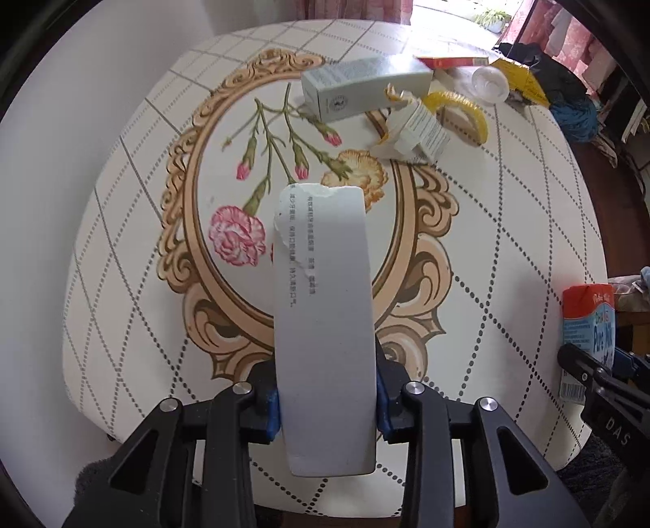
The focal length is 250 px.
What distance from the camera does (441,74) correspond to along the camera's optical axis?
7.04 inches

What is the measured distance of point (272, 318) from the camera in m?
0.137

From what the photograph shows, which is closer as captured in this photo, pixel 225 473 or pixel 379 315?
pixel 225 473

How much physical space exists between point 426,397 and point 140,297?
7.30 inches

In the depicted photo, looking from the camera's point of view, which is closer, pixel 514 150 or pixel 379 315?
pixel 379 315

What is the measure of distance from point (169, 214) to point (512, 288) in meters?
0.248

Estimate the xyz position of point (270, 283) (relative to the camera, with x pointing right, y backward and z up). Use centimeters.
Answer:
(-3.3, -14.1, -0.5)

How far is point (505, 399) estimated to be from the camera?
11.8 centimetres

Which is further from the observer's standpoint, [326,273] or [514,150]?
[514,150]

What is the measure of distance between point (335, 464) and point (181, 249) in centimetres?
15.6

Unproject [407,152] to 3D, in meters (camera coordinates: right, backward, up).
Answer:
(0.056, -0.153, 0.086)

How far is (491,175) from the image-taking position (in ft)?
0.494

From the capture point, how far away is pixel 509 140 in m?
0.158

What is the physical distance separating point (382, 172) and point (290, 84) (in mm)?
132

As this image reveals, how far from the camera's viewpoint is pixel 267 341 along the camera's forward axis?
13.4 centimetres

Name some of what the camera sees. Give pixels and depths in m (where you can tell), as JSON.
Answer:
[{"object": "grey box", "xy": [366, 87], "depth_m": 0.147}, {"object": "white torn box", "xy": [323, 325], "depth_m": 0.083}, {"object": "yellow peel", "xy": [476, 115], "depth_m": 0.148}, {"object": "crumpled carton", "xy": [419, 132], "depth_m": 0.147}, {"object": "table", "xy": [122, 252], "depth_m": 0.153}, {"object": "red box", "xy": [451, 61]}]

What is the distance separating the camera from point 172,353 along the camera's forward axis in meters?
0.135

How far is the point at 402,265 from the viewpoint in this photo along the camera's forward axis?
0.140 meters
